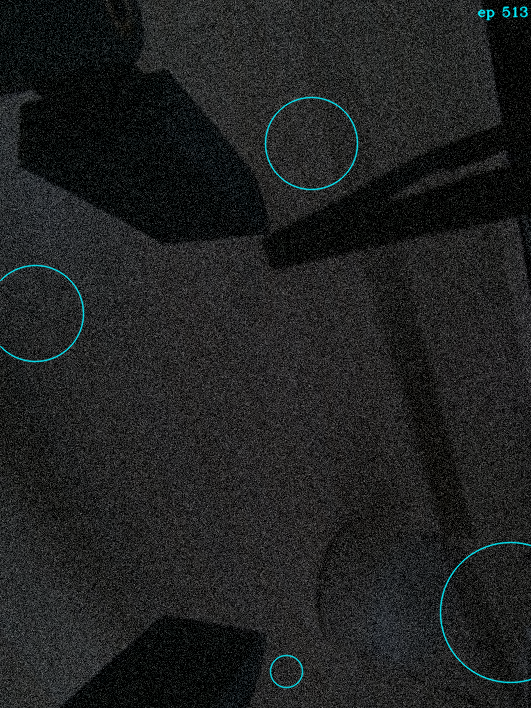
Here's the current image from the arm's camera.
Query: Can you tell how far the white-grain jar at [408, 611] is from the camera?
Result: 19.5 cm.
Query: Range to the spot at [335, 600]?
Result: 21.3 cm.
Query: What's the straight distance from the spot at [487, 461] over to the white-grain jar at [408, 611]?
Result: 22.8 cm.
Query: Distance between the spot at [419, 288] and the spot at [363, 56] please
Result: 13.4 cm.
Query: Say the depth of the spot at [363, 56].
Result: 27.4 cm.
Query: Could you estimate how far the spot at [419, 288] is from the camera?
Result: 30.8 cm.
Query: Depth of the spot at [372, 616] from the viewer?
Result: 20.1 cm.
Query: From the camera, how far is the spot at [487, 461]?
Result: 38.6 cm.
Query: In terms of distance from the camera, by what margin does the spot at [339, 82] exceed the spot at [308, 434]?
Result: 3.5 cm.
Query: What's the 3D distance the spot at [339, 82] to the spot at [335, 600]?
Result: 25.5 cm.
